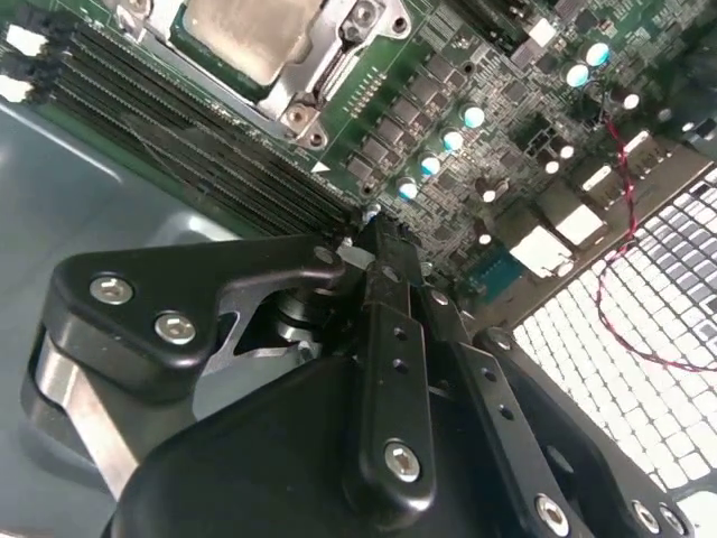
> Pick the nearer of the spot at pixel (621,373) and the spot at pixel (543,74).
That's the spot at pixel (621,373).
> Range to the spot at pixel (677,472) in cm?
Its depth is about 12.0 cm.
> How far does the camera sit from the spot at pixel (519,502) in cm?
It's about 6.3 cm away.
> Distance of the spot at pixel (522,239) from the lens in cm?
The spot at pixel (522,239) sits about 18.7 cm away.
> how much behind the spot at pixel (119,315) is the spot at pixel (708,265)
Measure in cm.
Roughly 7.7 cm.
